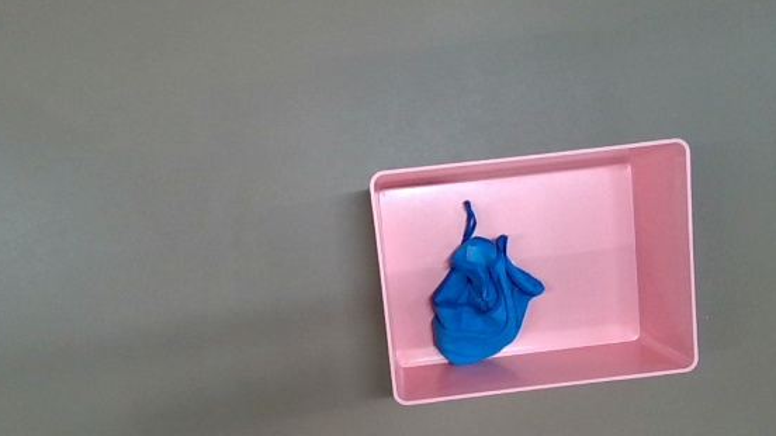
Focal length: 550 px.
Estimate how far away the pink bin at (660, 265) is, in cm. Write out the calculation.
Physical size ≈ 33.0 cm
Opposite edges: (382, 289), (692, 255)
Apparent size = √((692 - 382)² + (289 - 255)²) = 312 px
Depth = focal length × physical size / apparent size = 550 × 33.0 / 312 = 58.2 cm
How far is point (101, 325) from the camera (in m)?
0.65
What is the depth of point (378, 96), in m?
0.62
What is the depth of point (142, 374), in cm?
66.2
